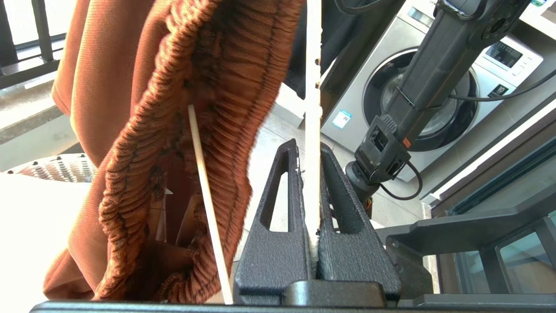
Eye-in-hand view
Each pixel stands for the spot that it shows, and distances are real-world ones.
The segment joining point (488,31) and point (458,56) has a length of 38 mm.
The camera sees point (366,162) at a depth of 587 mm.
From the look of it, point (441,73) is 384 mm from the camera.
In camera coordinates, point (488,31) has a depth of 335 mm.
